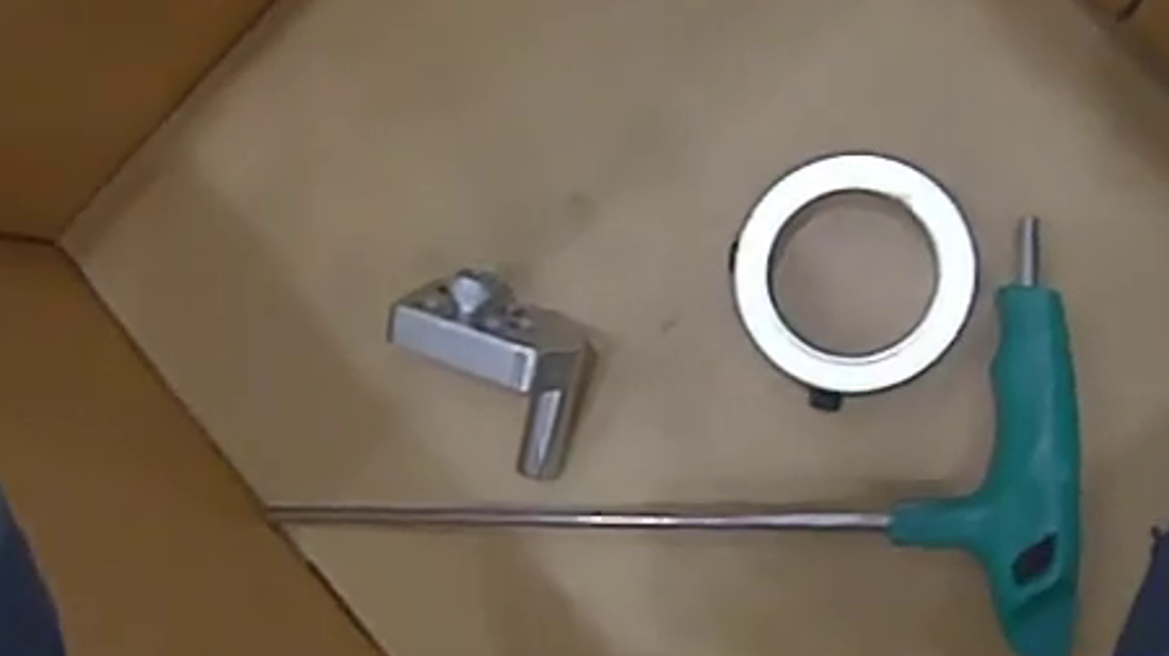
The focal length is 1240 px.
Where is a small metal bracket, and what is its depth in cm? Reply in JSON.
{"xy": [462, 320], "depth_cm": 27.7}
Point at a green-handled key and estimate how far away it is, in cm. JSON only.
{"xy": [1014, 519], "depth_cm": 25.0}
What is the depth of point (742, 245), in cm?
26.8
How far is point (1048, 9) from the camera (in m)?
0.260
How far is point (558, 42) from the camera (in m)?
0.287
